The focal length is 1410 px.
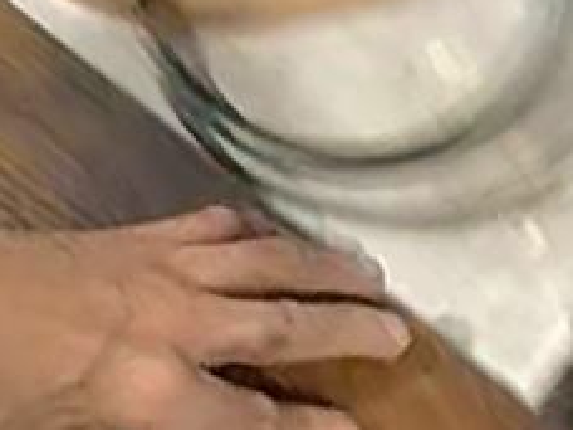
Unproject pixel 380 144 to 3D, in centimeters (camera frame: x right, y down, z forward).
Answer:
(4.1, -3.0, 60.8)

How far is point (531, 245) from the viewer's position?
586mm

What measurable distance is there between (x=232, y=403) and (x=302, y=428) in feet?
0.11

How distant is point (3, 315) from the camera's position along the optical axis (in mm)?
439

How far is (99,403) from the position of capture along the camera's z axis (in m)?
0.44

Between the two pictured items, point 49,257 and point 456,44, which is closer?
point 49,257

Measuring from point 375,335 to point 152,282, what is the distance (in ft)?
0.28

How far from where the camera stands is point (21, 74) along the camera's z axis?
1.915ft

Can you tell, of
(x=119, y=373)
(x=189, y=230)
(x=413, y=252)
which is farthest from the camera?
(x=413, y=252)

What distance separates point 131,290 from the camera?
456 mm

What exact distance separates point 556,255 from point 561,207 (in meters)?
0.02

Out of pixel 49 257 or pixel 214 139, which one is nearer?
pixel 49 257

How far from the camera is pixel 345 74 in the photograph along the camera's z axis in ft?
2.04

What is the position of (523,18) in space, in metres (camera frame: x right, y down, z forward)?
(0.107, -0.088, 0.629)

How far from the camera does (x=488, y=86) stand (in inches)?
24.30

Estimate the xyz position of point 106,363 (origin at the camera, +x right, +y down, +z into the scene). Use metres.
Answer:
(-0.054, 0.045, 0.436)

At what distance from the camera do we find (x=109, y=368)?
43.6cm

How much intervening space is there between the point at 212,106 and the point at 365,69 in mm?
73

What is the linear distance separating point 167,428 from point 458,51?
0.25 meters

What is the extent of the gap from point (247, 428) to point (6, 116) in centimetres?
18.5

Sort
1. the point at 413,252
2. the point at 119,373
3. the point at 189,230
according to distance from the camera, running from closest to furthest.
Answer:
the point at 119,373 < the point at 189,230 < the point at 413,252

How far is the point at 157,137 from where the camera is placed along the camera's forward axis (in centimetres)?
57.9
